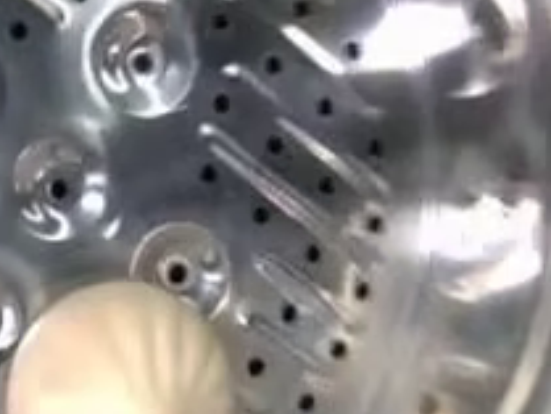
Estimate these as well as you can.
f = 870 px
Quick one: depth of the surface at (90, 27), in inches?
Depth: 11.4 in.
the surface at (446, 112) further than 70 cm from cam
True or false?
false
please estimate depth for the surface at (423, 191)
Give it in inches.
Around 12.9 in.
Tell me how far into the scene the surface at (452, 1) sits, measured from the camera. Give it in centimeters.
30.3 cm or so.
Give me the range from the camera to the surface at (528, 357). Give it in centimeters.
It's roughly 28.5 cm from the lens.
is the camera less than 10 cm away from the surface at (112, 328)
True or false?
false
